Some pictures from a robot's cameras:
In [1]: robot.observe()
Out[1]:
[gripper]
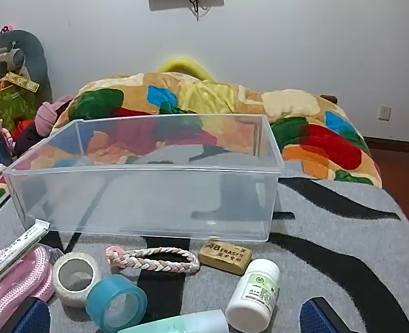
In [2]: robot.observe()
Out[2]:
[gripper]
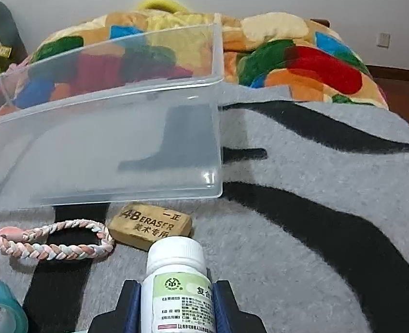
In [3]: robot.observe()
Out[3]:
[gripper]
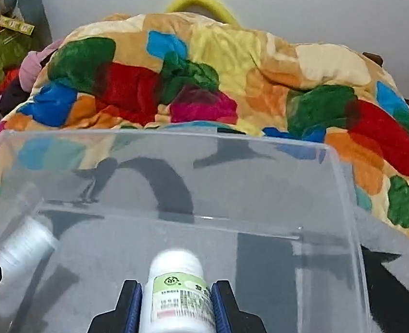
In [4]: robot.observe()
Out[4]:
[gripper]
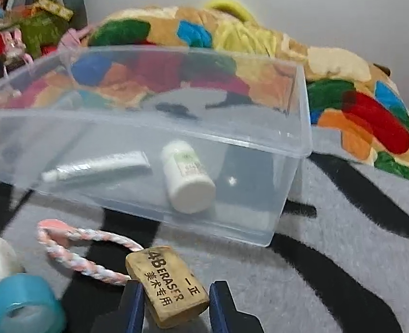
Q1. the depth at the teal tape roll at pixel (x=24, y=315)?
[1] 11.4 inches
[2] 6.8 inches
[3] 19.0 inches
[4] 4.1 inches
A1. [4]

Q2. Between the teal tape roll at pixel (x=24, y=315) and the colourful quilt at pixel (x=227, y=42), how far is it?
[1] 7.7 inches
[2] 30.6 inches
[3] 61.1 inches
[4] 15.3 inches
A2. [2]

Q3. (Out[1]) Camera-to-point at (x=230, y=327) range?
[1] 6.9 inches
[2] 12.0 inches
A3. [1]

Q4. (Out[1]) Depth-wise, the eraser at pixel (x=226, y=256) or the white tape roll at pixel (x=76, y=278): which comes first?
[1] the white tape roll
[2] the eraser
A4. [1]

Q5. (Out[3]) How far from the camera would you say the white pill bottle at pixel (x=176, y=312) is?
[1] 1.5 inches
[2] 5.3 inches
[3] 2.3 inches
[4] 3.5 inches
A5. [4]

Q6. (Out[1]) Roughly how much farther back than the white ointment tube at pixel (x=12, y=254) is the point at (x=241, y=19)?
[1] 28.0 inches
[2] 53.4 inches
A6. [2]

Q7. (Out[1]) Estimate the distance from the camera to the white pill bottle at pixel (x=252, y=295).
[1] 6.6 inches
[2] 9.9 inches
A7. [1]

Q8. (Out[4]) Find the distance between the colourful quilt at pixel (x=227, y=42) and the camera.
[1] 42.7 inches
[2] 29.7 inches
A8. [2]

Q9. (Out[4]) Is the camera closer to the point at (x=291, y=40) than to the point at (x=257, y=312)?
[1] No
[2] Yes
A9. [1]

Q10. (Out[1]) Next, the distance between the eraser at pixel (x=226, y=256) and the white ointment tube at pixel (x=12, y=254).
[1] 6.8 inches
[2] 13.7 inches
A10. [1]

